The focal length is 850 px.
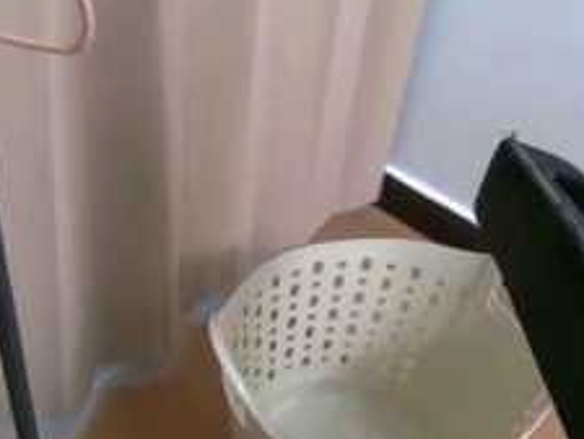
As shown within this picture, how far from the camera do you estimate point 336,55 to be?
54.02 inches

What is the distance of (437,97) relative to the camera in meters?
1.56

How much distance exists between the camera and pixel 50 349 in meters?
1.16

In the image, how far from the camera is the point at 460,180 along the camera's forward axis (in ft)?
5.32

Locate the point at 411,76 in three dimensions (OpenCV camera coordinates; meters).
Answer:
(0.200, -0.253, 1.571)

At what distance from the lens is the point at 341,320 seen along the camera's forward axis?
1.33m

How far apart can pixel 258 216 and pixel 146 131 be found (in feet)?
1.36

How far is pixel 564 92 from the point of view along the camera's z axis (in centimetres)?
141.0

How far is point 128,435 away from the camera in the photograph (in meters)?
1.33

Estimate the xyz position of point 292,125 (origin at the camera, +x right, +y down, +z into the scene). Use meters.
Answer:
(-0.006, -0.151, 1.390)

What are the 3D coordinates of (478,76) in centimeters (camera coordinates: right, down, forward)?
(29.5, -23.6, 148.9)

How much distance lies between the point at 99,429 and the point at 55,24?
72.4cm

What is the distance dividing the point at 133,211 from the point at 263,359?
314 mm

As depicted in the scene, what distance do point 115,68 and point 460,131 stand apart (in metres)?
0.75

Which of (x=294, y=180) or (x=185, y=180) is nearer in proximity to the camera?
(x=185, y=180)

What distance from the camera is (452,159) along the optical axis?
1.61 m

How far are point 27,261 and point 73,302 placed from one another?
136 mm

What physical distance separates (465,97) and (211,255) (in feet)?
1.67

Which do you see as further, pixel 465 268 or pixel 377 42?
pixel 377 42

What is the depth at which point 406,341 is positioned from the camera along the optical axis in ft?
4.39

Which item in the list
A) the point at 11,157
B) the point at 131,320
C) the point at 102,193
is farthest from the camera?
the point at 131,320

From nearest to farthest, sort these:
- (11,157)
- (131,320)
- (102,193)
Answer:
(11,157), (102,193), (131,320)

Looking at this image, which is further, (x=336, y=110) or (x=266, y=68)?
(x=336, y=110)
